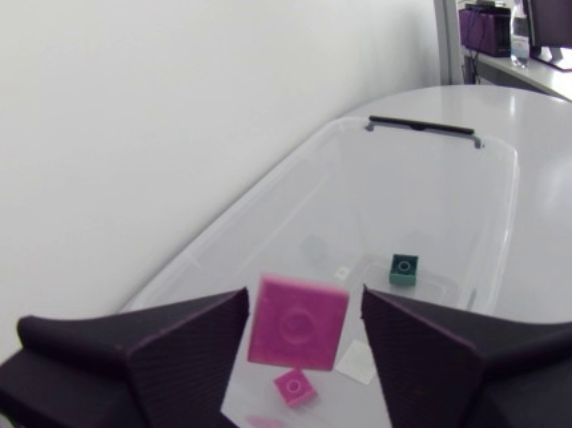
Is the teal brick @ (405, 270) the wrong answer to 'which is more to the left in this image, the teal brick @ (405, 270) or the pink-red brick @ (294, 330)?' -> Yes.
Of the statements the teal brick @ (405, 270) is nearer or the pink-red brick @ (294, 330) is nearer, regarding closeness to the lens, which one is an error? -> The teal brick is nearer.
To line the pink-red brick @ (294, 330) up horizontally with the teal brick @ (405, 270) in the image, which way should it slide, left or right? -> Right.
